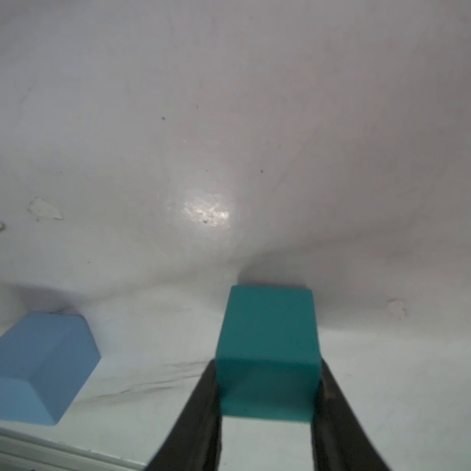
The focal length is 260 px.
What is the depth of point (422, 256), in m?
0.091
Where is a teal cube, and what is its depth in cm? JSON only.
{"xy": [268, 346], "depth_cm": 7.8}
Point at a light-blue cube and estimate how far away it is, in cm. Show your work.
Location: (31, 367)
Edge pixels: (6, 331), (70, 403)
Size in the image = sqrt((70 - 6)^2 + (403 - 331)^2) = 96 px
True size: about 4.1 cm
Depth = focal length * true size / size in the image = 260 * 4.1 / 96 = 11.1 cm
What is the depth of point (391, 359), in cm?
11.3
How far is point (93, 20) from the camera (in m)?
0.071
